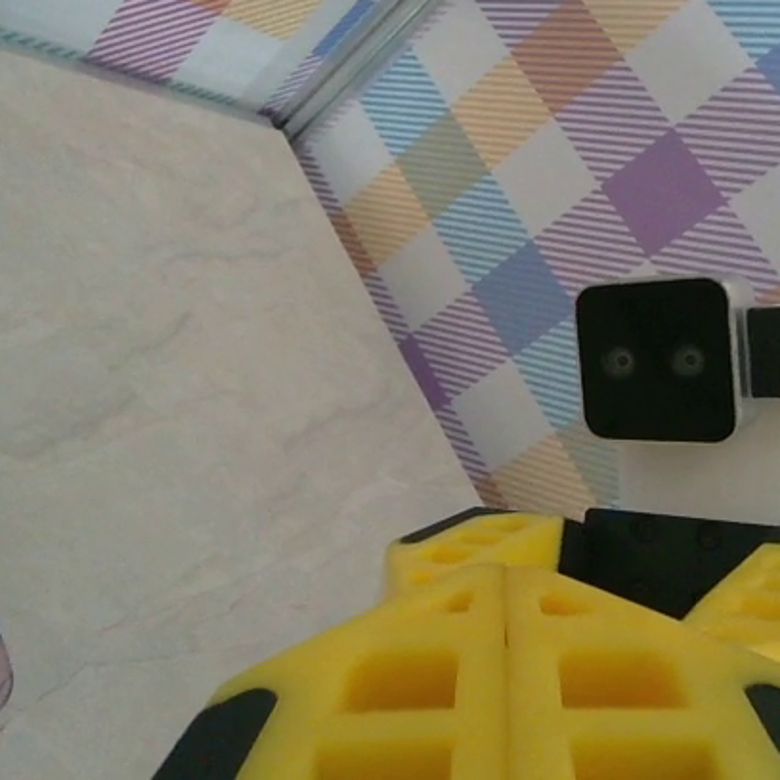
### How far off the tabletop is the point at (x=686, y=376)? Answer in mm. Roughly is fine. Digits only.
348

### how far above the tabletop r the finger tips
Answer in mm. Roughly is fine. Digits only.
338

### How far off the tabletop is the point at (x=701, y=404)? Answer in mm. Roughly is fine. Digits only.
347

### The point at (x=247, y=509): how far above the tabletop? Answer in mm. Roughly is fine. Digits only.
0

